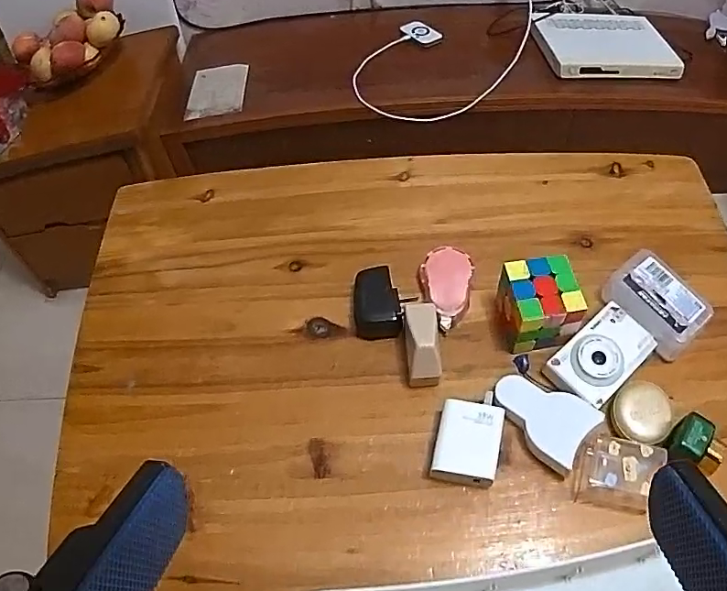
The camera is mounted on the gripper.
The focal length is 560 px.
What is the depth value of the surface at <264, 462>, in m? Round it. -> It's 0.40 m away.
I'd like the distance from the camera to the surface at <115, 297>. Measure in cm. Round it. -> The surface at <115, 297> sits about 49 cm away.
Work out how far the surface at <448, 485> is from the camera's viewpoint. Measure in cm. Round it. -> 38 cm from the camera.
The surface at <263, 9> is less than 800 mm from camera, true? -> no
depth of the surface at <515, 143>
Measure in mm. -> Roughly 1140 mm.
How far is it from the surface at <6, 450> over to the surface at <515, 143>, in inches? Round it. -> Around 52 in.
